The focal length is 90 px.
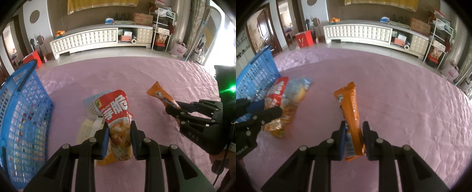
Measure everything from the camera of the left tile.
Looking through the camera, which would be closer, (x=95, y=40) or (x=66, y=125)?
(x=66, y=125)

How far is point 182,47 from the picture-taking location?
110.7 cm

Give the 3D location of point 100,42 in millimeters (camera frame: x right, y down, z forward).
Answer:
(-313, -912, 1222)

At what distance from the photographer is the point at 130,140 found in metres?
0.10

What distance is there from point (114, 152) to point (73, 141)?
103 mm

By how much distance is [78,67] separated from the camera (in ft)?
0.96

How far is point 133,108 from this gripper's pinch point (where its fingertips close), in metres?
0.08

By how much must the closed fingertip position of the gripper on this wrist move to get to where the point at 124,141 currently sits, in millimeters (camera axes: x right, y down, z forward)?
(6, 15, -32)

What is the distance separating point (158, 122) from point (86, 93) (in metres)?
0.19

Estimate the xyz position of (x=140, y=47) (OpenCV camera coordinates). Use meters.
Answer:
(0.365, -0.915, 1.392)

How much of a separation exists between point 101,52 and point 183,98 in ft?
4.42

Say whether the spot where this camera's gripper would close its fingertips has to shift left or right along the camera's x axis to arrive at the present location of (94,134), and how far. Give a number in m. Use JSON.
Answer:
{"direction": "left", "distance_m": 0.043}

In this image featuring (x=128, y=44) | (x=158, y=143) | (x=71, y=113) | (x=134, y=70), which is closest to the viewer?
(x=158, y=143)

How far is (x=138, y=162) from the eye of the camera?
0.13 meters

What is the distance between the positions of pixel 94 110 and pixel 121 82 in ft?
0.38

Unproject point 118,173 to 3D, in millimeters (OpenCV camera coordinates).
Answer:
(-2, 132, 120)

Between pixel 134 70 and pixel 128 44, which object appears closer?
pixel 134 70

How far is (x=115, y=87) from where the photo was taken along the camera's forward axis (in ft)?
0.78

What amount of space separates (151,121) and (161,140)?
46 mm

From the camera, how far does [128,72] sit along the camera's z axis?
0.892ft

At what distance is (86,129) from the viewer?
146mm

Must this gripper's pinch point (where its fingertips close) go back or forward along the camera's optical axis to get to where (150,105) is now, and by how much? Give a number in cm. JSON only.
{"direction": "forward", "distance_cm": 7.5}

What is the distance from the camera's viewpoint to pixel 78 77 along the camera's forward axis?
263 mm

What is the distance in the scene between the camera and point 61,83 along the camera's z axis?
246 millimetres

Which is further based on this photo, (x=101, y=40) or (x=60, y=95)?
(x=101, y=40)

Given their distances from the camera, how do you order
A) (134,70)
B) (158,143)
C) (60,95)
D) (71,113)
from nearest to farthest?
(158,143), (71,113), (60,95), (134,70)

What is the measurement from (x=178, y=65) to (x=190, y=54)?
5.262ft
